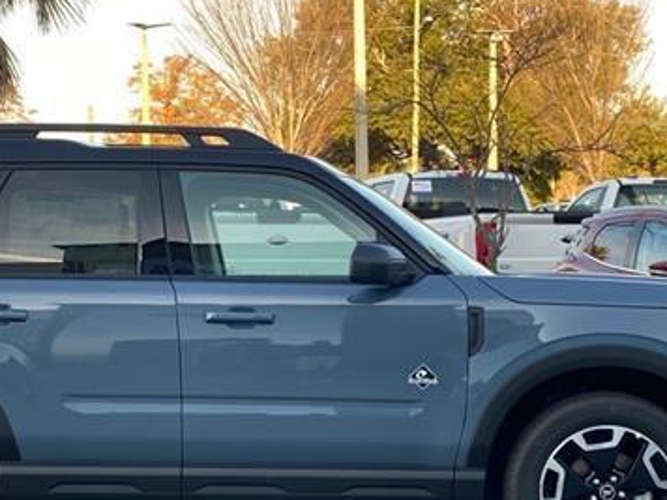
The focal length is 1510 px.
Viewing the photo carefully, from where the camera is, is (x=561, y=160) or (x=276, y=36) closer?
(x=276, y=36)

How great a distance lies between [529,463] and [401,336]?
733 mm

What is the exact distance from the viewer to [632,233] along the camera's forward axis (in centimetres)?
1299

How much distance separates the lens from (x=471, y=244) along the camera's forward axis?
15.3 meters

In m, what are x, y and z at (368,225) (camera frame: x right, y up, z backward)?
(0.15, 0.10, -6.38)

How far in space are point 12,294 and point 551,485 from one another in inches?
92.8

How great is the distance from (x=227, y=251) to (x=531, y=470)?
1.55 m

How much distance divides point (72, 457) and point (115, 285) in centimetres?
73

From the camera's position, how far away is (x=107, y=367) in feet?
20.2

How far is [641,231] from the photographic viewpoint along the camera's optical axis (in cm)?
1287

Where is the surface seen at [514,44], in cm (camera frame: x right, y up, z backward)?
(318, 363, -2694)

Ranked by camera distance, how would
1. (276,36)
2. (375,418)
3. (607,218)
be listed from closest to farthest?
1. (375,418)
2. (607,218)
3. (276,36)

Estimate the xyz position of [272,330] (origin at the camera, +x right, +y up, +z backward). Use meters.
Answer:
(-0.25, -0.33, -6.15)

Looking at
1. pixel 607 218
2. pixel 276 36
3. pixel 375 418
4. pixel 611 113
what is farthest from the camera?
pixel 611 113

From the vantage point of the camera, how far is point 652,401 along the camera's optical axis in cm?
641

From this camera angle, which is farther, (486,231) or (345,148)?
(345,148)

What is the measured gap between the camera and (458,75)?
135ft

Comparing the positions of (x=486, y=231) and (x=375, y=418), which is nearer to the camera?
(x=375, y=418)

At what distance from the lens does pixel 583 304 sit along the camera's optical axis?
624cm

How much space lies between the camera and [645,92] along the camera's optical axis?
46433 mm

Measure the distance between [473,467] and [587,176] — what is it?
4330 centimetres

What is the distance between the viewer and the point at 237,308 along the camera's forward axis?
6.19 metres

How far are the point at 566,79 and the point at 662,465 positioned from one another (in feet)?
127
